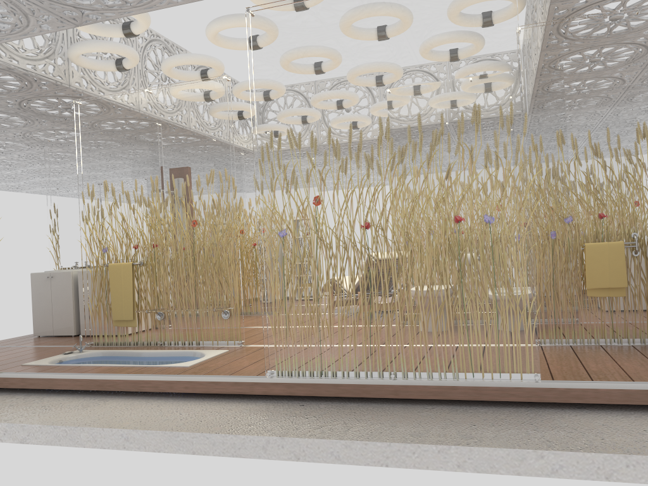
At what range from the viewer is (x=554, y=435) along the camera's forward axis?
293 centimetres

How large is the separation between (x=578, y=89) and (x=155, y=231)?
13.3 ft

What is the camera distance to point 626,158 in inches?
171

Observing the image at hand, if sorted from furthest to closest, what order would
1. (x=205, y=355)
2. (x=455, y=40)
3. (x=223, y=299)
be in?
1. (x=223, y=299)
2. (x=205, y=355)
3. (x=455, y=40)

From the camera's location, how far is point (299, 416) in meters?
3.54

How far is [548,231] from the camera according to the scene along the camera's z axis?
178 inches

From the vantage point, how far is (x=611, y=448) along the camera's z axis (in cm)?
271

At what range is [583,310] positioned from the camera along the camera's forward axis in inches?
175

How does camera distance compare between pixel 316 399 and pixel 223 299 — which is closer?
pixel 316 399

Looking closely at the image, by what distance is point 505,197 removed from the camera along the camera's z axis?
11.2 ft

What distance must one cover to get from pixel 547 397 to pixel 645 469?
0.80 m

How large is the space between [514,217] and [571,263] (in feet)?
4.49

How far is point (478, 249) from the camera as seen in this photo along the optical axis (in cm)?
348

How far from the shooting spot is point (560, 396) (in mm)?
3354

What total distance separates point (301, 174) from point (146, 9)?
73.2 inches

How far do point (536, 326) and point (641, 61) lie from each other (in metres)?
2.41

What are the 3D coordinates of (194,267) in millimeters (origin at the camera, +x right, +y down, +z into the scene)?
(-1269, 245, 5502)

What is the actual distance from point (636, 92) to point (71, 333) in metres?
6.40

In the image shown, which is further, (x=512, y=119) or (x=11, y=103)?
(x=11, y=103)

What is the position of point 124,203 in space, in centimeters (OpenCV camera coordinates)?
(-204, -41, 575)

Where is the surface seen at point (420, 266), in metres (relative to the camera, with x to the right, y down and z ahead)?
(0.62, 0.15, 3.59)

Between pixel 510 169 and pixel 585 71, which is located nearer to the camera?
pixel 510 169

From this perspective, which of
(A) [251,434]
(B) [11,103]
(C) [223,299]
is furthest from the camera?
(B) [11,103]
